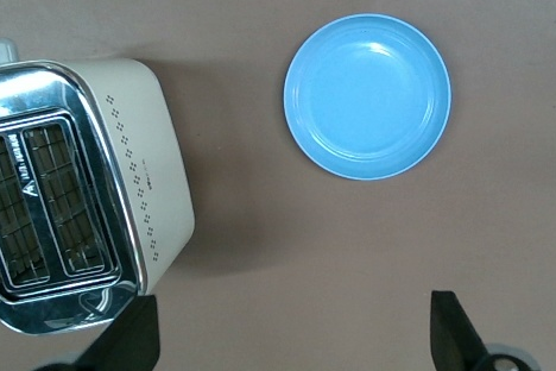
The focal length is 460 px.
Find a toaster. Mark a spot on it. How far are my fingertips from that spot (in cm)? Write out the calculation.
Where the fingertips would meet: pixel (297, 302), depth ≈ 16.4 cm
Toaster: pixel (65, 182), depth ≈ 42.2 cm
Forward = object depth - fingertip depth = 42.2 - 16.4 = 25.8 cm
Right of the fingertips ≈ -23.0 cm
Down from the fingertips ≈ -1.3 cm
Distance = sqrt(forward^2 + right^2 + down^2) = sqrt(25.8^2 + (-23.0)^2 + (-1.3)^2) = 34.6 cm
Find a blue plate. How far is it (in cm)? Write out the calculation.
Position in the image: (366, 90)
Edges: (284, 96), (450, 96)
Span in the image = 450 - 284 = 166 px
Real span ≈ 19.8 cm
Depth = focal length * real span / span in the image = 460 * 19.8 / 166 = 54.9 cm
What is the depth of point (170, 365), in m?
0.631
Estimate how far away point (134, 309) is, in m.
0.137
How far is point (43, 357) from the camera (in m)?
0.625
